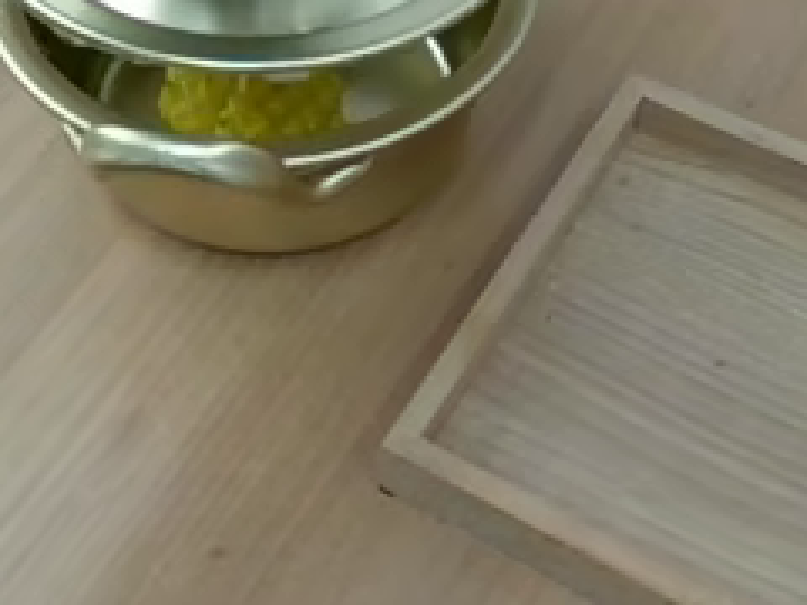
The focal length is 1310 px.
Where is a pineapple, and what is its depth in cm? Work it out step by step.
Position in the image: (237, 109)
Edges: (159, 106), (344, 110)
Apparent size = √((344 - 159)² + (110 - 106)²) = 185 px
True size ≈ 5.3 cm
Distance = focal length · true size / apparent size = 1310 · 5.3 / 185 = 37.5 cm
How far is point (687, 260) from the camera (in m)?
0.401
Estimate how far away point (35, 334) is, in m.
0.397
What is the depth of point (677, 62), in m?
0.458
